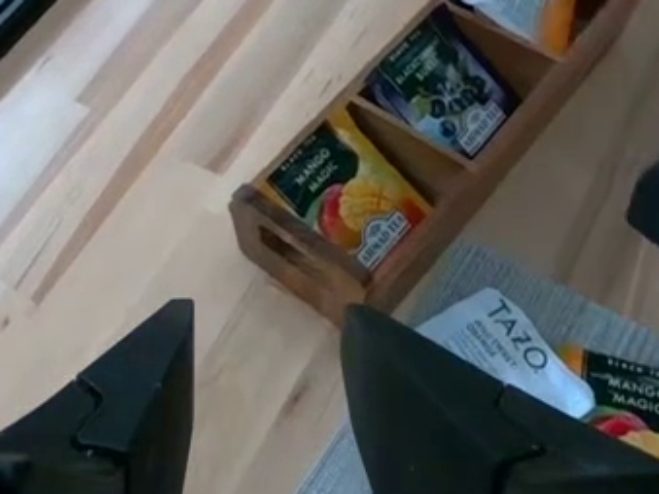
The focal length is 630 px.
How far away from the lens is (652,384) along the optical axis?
29.4cm

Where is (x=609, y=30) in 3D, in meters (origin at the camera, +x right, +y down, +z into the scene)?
(0.143, -0.113, 0.350)

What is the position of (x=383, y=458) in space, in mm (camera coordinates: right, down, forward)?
(7, 29, 91)

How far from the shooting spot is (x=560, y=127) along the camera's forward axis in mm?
359

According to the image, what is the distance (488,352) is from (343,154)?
112 millimetres

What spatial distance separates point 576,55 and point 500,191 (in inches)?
2.90

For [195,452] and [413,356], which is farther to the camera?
[195,452]

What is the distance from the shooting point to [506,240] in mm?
328

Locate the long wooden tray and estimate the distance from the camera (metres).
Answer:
(475,177), 0.295 metres

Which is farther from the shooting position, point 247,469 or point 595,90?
point 595,90

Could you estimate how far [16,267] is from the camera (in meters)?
0.32

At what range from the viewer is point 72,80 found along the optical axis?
0.38 m

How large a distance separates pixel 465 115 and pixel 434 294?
0.303ft

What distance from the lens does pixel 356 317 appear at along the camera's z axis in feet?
0.34

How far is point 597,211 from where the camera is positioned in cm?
33.6

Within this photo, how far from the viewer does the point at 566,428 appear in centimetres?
7.1

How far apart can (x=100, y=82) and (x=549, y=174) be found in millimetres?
265

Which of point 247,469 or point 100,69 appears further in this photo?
point 100,69
